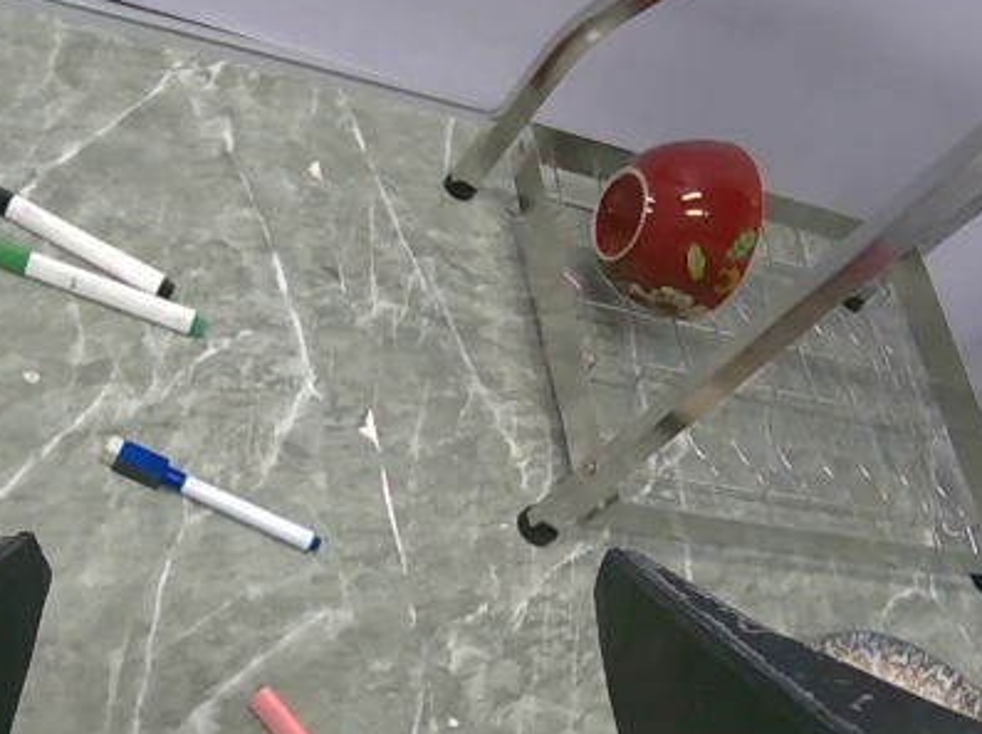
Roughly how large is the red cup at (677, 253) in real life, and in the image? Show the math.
Actual size ~ 10.6 cm
Opposite edges: (677, 142), (677, 315)
Size in pixels = 315 - 142 = 173 px
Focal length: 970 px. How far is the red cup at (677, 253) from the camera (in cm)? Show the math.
Distance = focal length * actual size / size in pixels = 970 * 10.6 / 173 = 59.4 cm
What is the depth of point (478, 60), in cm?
71.7
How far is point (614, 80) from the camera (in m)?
0.76
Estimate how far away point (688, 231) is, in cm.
57.4
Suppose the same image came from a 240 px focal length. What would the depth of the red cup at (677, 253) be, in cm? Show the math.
Distance = focal length * actual size / size in pixels = 240 * 10.6 / 173 = 14.7 cm
